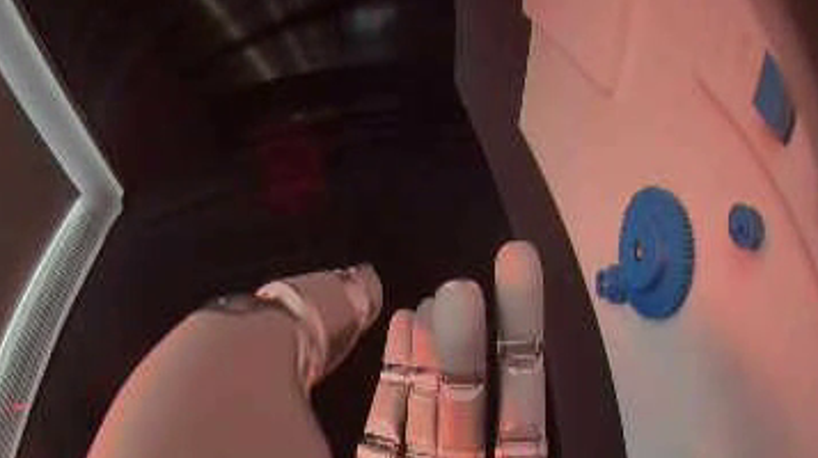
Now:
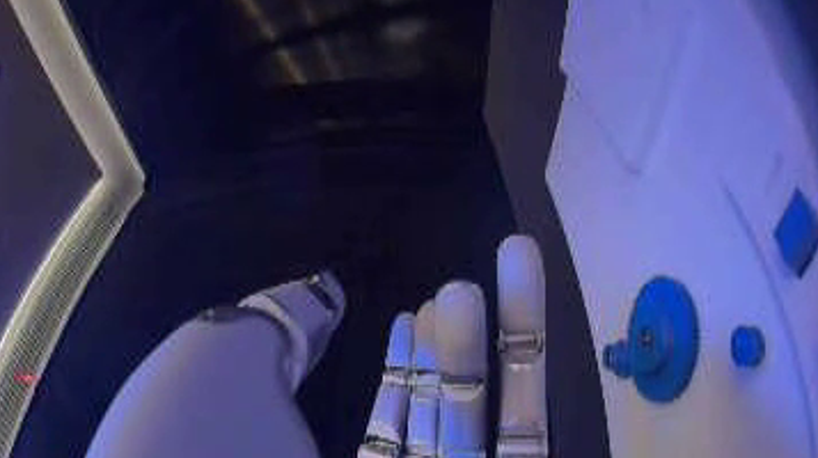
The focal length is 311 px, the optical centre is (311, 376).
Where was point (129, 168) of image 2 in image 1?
[106, 184]
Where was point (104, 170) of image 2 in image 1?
[82, 190]
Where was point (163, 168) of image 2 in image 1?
[140, 181]
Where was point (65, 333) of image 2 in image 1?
[53, 356]
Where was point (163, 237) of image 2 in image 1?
[145, 248]
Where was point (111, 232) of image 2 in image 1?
[93, 251]
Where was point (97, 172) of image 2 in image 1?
[75, 193]
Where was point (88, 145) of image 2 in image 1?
[64, 166]
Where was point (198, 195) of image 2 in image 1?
[176, 203]
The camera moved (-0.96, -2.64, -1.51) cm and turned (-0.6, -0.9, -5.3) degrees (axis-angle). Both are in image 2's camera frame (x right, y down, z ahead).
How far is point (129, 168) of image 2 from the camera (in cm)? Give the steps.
In image 1: (106, 184)
Lens distortion: too large to triangulate
Depth by eye ≈ 106.9 cm
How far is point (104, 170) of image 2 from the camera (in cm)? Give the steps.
In image 1: (82, 190)
Lens distortion: too large to triangulate
Depth by eye ≈ 100.1 cm
